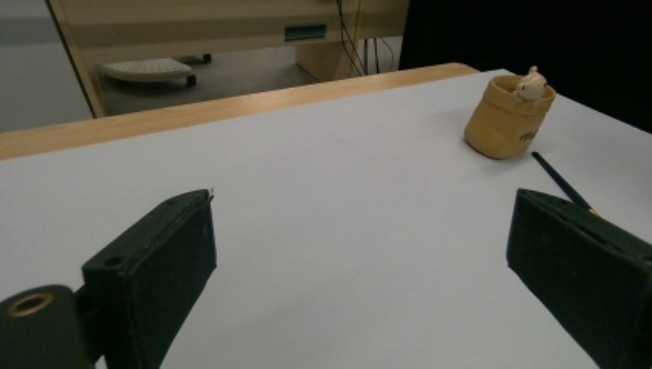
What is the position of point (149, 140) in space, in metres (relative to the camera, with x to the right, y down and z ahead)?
(-0.191, -0.048, 0.360)

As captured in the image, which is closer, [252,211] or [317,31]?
[252,211]

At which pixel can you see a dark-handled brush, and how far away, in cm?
(562,183), 36.6 cm

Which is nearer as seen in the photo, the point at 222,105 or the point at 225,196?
the point at 225,196

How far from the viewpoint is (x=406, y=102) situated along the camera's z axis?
495 mm

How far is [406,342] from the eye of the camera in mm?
215

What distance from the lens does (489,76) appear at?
61.8cm

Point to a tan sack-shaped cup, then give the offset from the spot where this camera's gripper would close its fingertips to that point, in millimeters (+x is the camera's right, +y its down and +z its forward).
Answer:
(509,116), offset (191, -82, 250)

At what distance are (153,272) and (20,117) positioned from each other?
4.740ft

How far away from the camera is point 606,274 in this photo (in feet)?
0.218

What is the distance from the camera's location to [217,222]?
0.280 m

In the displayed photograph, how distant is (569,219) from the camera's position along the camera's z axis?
7.7cm

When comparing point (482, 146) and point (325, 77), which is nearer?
point (482, 146)

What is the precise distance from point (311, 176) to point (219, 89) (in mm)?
1628

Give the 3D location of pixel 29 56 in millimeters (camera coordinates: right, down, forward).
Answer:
(-922, -400, 1031)

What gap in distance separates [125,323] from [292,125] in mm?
365

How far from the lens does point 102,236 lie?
0.257 metres

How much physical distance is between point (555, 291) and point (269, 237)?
0.217 meters

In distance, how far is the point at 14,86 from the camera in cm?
104.8
